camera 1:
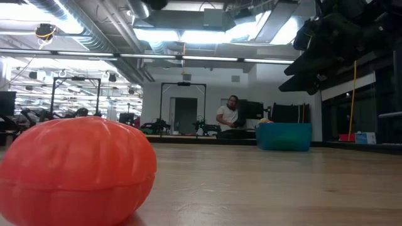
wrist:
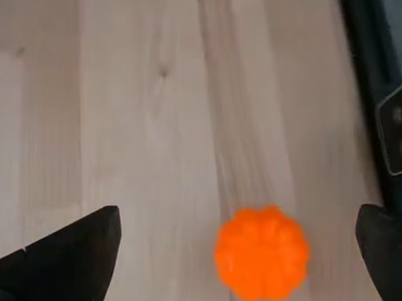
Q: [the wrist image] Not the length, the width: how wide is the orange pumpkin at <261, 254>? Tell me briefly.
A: For the orange pumpkin at <261, 254>, the width is 5.0 centimeters.
